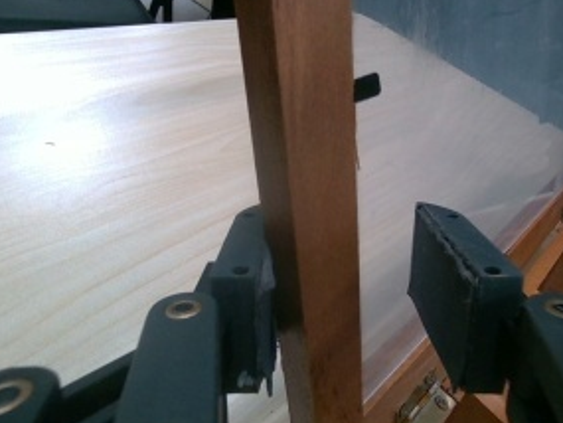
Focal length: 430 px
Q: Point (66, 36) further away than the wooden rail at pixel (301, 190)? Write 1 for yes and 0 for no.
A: 1
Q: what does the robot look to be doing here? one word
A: Grasping
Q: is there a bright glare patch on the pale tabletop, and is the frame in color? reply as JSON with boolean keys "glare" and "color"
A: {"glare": true, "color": true}
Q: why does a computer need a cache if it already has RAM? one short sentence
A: Cache is faster than RAM, so the CPU waits less for data it uses often.
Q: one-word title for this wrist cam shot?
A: Gripper
